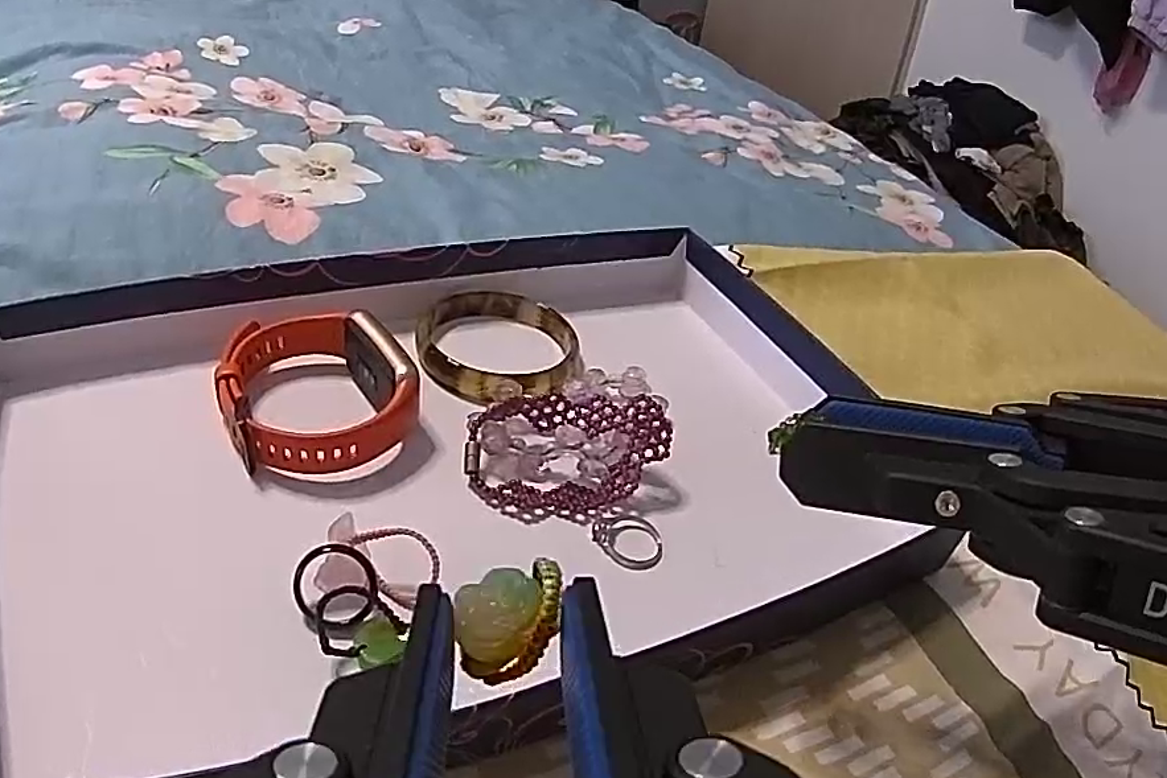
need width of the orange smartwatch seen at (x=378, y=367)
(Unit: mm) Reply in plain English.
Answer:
Close to 64 millimeters.
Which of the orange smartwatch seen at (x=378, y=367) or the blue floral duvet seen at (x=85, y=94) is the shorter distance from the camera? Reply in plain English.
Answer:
The orange smartwatch is closer to the camera.
